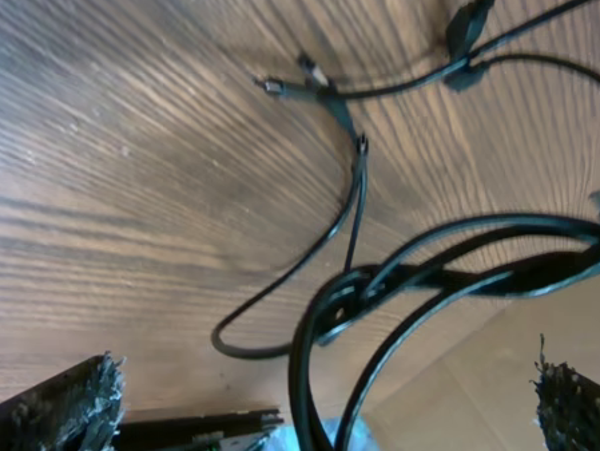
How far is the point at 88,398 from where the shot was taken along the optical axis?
0.286 ft

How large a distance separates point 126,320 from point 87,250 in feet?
0.24

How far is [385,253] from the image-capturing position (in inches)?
15.05

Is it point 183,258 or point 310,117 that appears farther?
point 183,258

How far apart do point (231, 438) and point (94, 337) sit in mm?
254

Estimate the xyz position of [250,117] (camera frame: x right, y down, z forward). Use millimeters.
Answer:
(-23, -50, 206)

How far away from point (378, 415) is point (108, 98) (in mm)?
898

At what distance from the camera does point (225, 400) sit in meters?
0.46

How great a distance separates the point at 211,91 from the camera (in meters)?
0.19

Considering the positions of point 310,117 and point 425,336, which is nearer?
point 310,117

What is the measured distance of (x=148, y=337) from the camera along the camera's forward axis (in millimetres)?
303

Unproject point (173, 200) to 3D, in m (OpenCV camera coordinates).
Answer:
(-0.062, -0.013, 0.221)

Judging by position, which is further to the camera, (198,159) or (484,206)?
(484,206)

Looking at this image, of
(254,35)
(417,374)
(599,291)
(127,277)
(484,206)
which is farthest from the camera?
(417,374)

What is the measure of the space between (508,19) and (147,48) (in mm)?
195

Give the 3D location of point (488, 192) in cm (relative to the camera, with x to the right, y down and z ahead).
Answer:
(17.5, -3.1, 38.9)

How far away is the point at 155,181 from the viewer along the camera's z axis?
208mm

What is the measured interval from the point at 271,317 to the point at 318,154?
17.3 cm

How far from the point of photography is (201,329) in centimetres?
32.7

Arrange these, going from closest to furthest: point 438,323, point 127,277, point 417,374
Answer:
point 127,277
point 438,323
point 417,374

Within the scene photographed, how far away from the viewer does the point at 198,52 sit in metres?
0.17

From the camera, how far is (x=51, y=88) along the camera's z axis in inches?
6.21

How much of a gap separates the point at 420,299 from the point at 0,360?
413 millimetres
